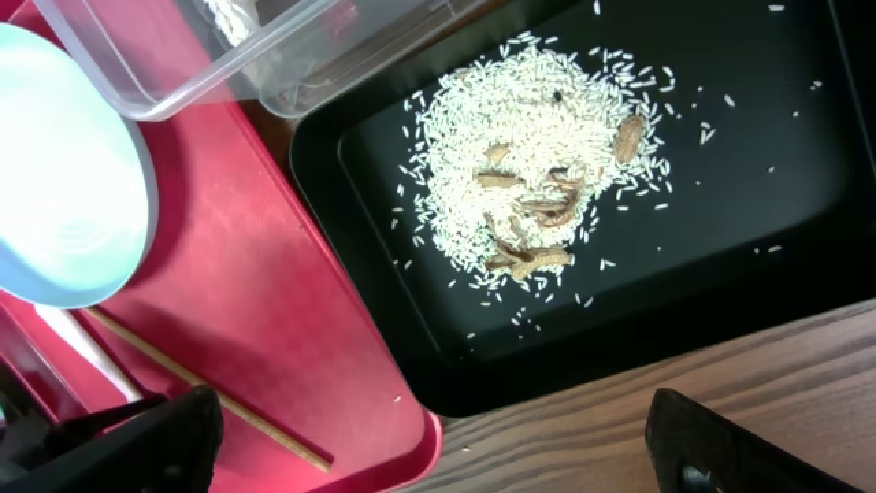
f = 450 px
Could you work out how far sideways the hand needs to shift to line up with the black tray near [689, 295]?
Answer: Roughly 0.142m to the right for the black tray.
left or right of the gripper, the pale blue plate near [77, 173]?
Answer: Left!
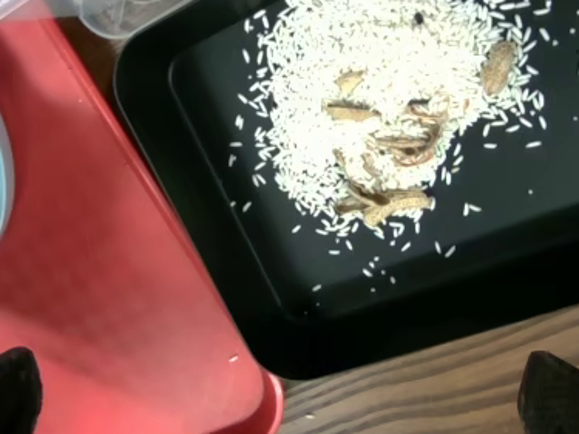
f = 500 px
Could you work out how far sideways the hand needs to shift to line up with the black tray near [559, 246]?
Answer: Roughly 0.138m to the right for the black tray.
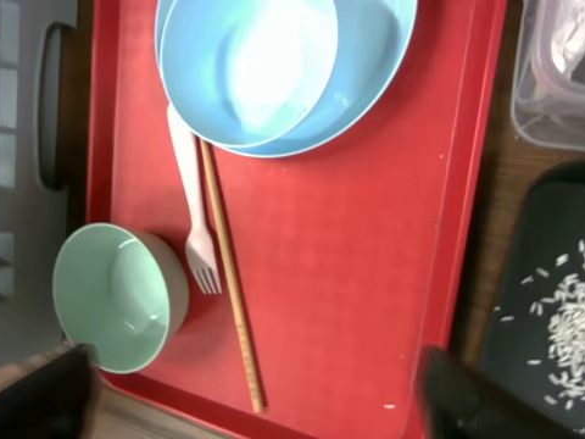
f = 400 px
Could you work out how far sideways the hand needs to shift to line up with the white fork?
Answer: Roughly 0.046m to the left for the white fork.
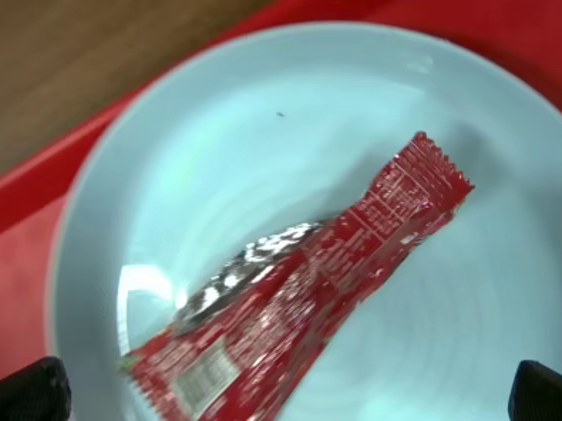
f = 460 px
Could you work out how far sideways the hand needs to shift to line up with the shiny red wrapper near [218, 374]?
Answer: Roughly 0.023m to the left for the shiny red wrapper.
